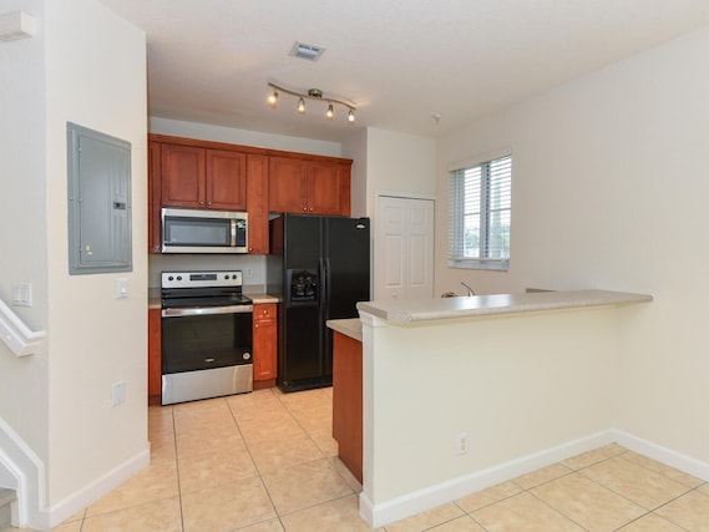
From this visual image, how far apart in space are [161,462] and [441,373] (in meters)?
1.89

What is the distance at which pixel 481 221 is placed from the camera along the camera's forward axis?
406 centimetres

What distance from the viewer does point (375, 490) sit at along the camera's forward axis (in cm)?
199

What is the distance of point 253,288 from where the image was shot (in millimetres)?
4529

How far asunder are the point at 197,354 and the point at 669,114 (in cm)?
404

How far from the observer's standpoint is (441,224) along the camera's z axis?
15.2 feet

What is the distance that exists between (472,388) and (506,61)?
2.23m

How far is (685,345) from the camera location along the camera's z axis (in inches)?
95.2

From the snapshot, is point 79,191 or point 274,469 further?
point 274,469

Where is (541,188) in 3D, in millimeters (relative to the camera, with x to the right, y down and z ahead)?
(1581, -653, 3327)

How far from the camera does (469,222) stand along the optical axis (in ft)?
14.0

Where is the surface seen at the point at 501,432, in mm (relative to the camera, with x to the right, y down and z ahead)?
(866, 980, 2326)

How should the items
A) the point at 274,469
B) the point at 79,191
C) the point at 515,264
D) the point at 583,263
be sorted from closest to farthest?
the point at 79,191 < the point at 274,469 < the point at 583,263 < the point at 515,264

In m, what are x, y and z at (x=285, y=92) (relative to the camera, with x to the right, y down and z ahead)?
(-0.57, -1.45, 3.40)

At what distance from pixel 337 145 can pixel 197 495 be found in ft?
13.0

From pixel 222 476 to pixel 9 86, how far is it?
2319mm

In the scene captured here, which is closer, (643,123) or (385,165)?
(643,123)

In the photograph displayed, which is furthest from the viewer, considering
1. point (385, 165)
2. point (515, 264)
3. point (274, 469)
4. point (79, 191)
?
point (385, 165)

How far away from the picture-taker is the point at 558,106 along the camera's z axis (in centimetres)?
317

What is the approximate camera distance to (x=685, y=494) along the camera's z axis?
85.7 inches

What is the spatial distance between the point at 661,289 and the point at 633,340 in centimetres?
41

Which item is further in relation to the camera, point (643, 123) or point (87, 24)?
point (643, 123)

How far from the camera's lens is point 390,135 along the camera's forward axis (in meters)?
4.48
